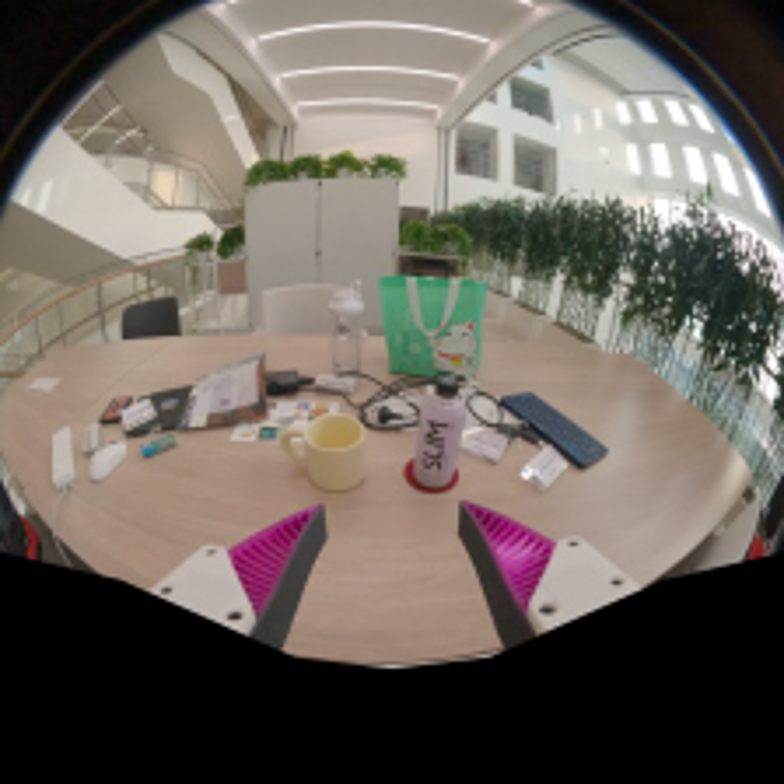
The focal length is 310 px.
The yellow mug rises 8.3 cm from the tabletop.
